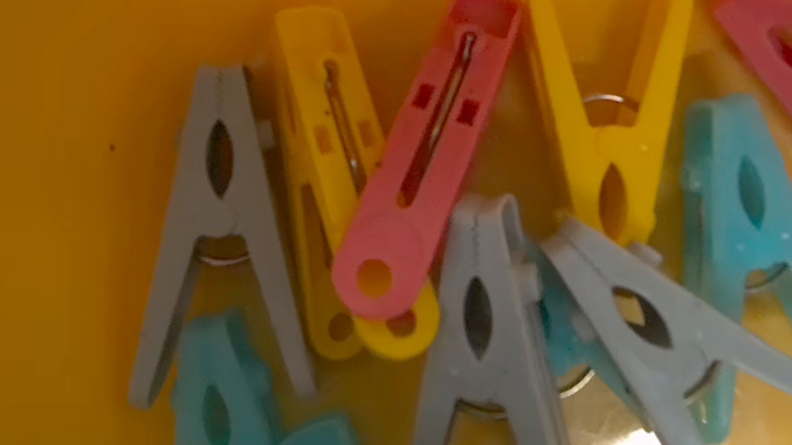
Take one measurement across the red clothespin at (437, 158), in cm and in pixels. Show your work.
Physical size ≈ 1.3 cm
Opposite edges: (388, 136), (467, 171)
Apparent size = sqrt((467 - 388)^2 + (171 - 136)^2) = 86 px
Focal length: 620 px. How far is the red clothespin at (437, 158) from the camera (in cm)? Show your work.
Distance from the camera = focal length * physical size / apparent size = 620 * 1.3 / 86 = 9.4 cm
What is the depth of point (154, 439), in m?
0.109
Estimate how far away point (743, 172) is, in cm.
10.9
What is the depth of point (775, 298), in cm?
11.2
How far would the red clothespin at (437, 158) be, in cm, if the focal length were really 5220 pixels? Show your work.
Distance from the camera = focal length * physical size / apparent size = 5220 * 1.3 / 86 = 78.9 cm
